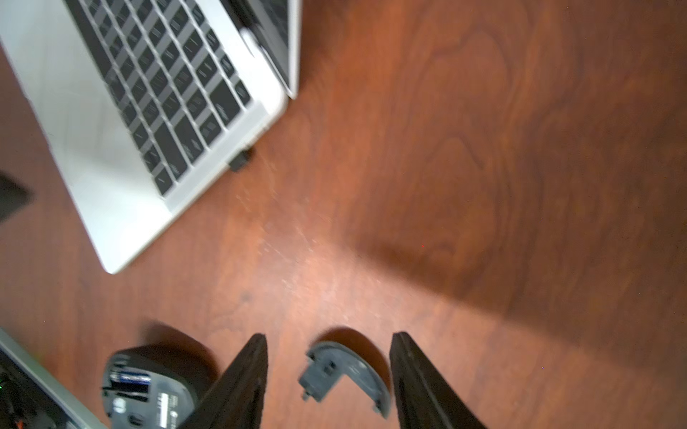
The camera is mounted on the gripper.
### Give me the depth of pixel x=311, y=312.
6.1 in

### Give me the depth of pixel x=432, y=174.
4.9 in

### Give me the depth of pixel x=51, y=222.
10.1 in

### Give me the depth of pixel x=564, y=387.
4.4 in

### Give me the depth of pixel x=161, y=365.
7.1 in

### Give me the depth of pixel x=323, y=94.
5.6 in

